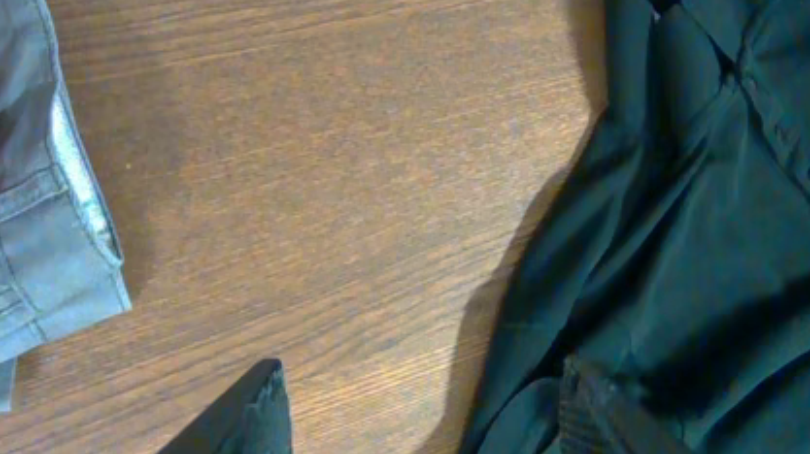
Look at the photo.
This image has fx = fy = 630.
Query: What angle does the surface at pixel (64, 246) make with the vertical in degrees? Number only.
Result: 72
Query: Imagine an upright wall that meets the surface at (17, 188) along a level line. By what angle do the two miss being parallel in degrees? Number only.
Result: 67
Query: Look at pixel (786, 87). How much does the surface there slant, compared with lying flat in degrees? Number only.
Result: 9
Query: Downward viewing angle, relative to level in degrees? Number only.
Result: 77
